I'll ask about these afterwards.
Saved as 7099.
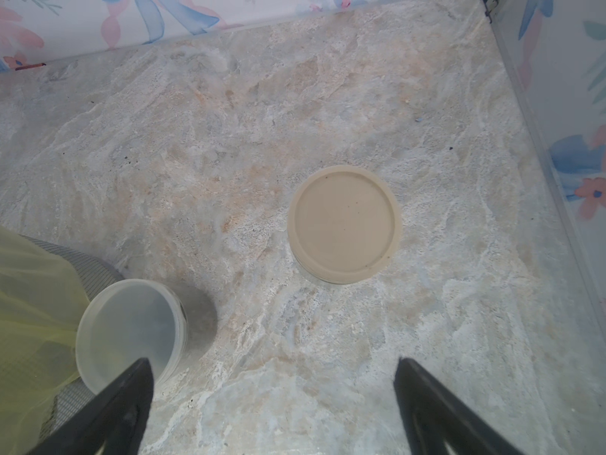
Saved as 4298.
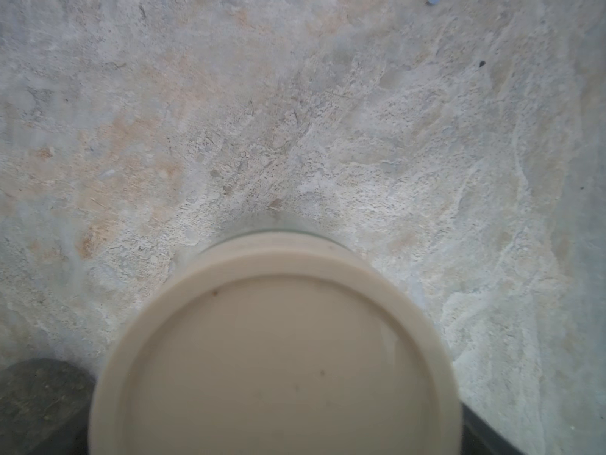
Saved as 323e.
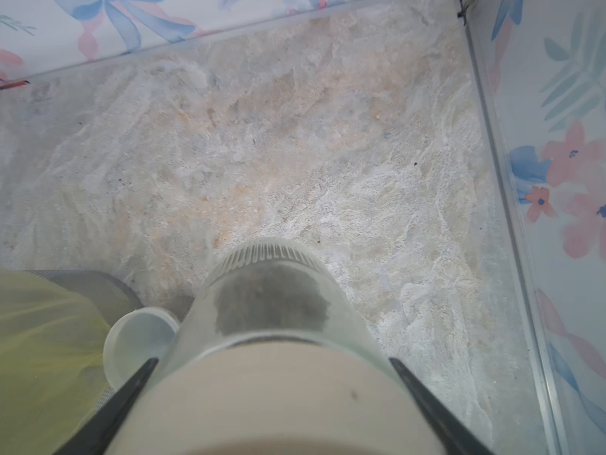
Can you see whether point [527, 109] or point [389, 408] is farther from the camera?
point [527, 109]
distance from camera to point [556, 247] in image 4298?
~21.0 cm
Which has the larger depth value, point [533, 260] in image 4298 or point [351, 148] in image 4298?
point [533, 260] in image 4298
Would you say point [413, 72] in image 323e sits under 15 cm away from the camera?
no
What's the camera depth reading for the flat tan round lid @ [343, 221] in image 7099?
~18.6 cm
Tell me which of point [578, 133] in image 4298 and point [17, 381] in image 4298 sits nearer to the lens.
point [17, 381] in image 4298
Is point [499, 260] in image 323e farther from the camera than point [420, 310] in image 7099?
yes
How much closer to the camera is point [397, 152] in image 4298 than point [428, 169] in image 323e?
17.8 cm
